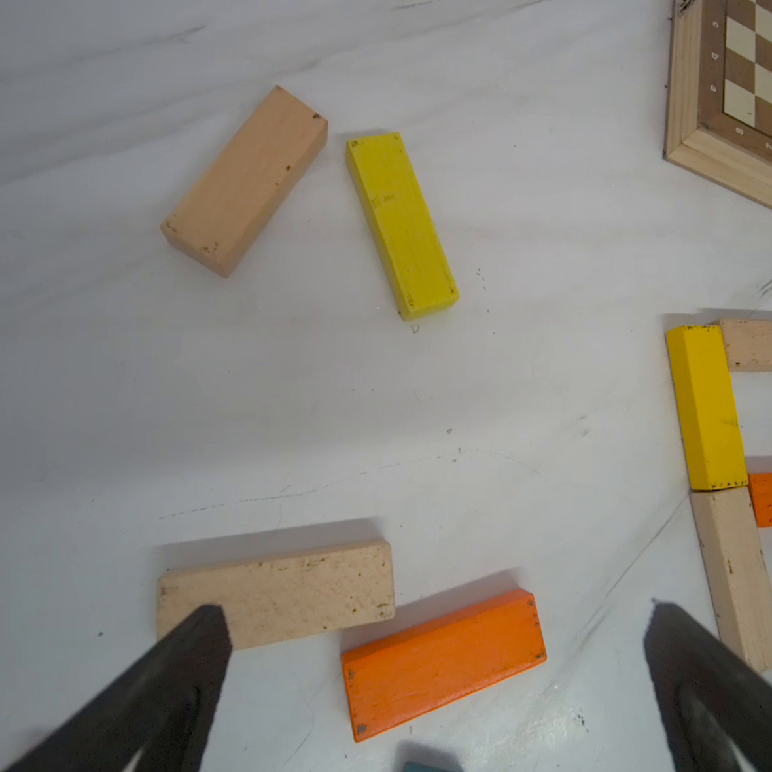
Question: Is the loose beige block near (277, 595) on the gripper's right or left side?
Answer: I'd say left.

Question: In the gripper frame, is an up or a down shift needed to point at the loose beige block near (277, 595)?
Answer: It's down.

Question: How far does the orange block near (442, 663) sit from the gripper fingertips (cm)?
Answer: Approximately 11.0 cm.

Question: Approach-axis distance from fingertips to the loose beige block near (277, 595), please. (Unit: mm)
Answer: 58 mm or so.

